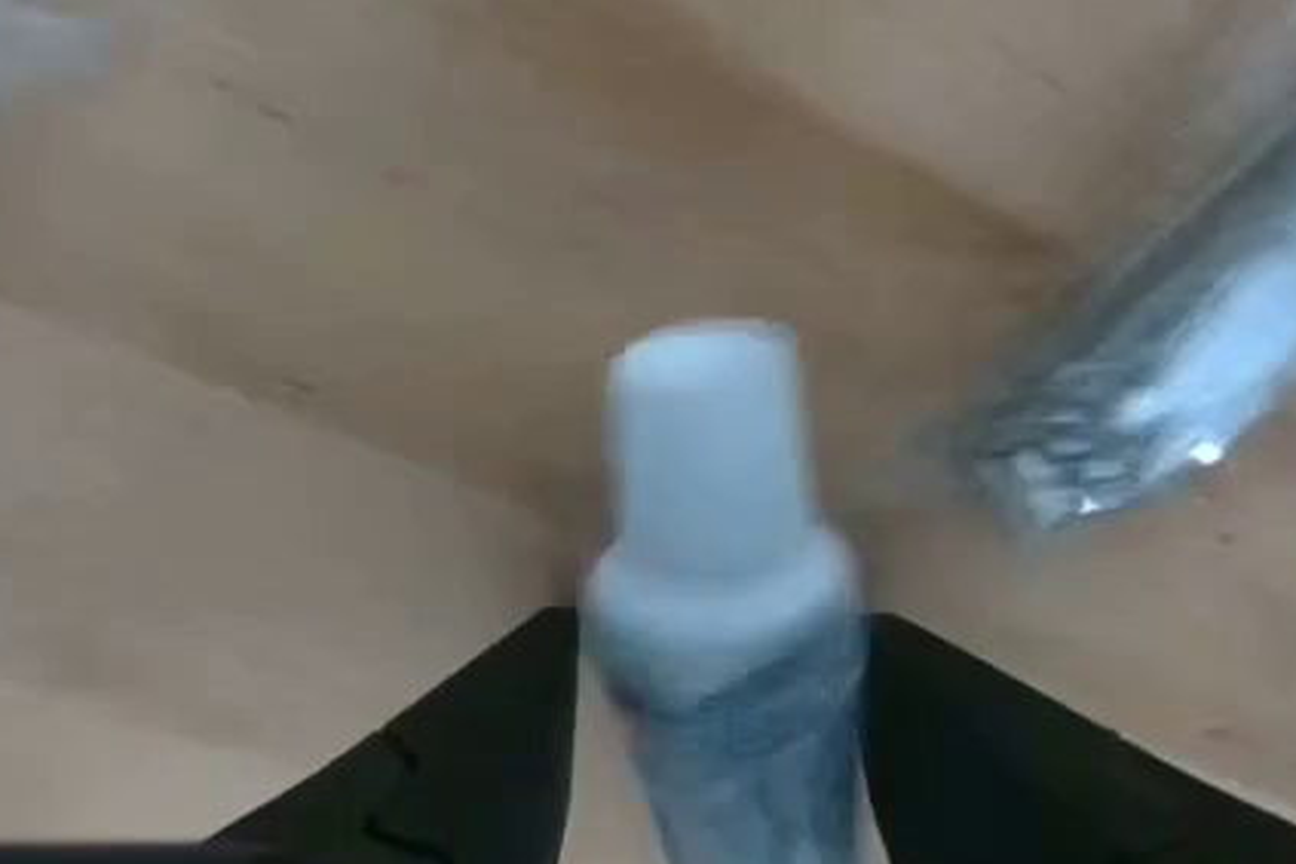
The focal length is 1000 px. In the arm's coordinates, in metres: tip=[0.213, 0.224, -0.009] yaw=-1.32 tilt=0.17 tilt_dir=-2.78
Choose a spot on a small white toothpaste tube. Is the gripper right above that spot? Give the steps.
Small white toothpaste tube: pixel (721, 626)
Spot straight below the gripper: (732, 623)
Offset right in the picture: about -0.002 m
Offset up in the picture: about 0.008 m
Picture right, in the arm's axes = (cos(yaw), sin(yaw)) = (cos(-1.32), sin(-1.32)) = (0.248, -0.969)
Picture up, in the arm's axes = (-sin(yaw), cos(yaw)) = (0.969, 0.248)
Move = offset right * picture right + offset up * picture up = -0.002 * (0.248, -0.969) + 0.008 * (0.969, 0.248) = (0.007, 0.004) m
Goal = tip + move = (0.213, 0.224) + (0.007, 0.004) = (0.220, 0.228) m
Distance to move = sqrt(0.007^2 + 0.004^2) = 0.008 m
Lined up (within 0.02 m)? 0.008 < 0.02, so yes
